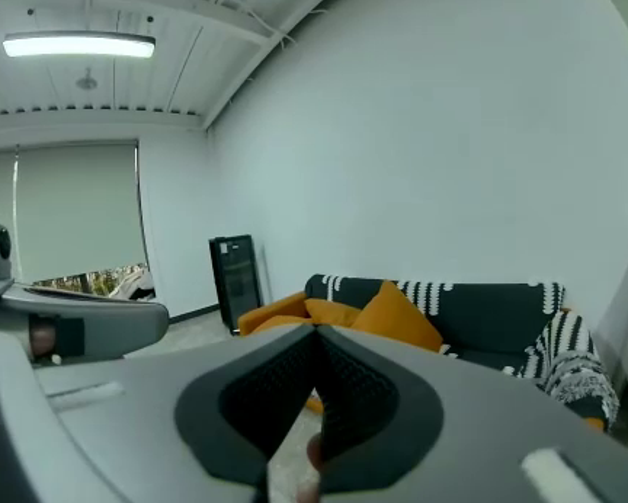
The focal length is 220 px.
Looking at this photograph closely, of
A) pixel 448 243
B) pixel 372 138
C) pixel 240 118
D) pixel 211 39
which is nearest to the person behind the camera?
pixel 448 243

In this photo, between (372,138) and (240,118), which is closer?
(372,138)

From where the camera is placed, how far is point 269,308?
1.495m

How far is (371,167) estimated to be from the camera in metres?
1.198

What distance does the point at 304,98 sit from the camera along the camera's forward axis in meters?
1.432

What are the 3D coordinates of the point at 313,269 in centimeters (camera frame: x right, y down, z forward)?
(-0.6, 14.7, 177.1)

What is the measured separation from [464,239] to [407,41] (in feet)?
3.582

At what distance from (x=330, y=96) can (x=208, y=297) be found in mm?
2882

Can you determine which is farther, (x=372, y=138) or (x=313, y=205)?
(x=313, y=205)

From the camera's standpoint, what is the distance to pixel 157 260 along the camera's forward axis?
2520mm

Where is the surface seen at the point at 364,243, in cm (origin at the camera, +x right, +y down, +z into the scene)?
(31.5, -4.7, 136.3)

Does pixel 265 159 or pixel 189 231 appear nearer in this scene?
pixel 265 159

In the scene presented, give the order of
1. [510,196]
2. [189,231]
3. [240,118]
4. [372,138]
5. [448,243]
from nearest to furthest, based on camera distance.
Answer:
1. [510,196]
2. [448,243]
3. [372,138]
4. [240,118]
5. [189,231]

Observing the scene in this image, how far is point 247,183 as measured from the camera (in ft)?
7.453

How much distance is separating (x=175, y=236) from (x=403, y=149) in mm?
2836

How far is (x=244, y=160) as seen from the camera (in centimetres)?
223.0

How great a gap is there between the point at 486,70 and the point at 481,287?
0.997m

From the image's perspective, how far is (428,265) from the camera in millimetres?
1091

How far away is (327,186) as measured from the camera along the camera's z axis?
147.6 cm

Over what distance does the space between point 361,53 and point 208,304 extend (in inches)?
129.72

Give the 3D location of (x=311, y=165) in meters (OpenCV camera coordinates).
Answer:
(-0.017, -0.637, 1.537)

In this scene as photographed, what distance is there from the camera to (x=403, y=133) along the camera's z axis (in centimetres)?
100.3

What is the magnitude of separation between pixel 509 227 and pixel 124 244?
369.9cm
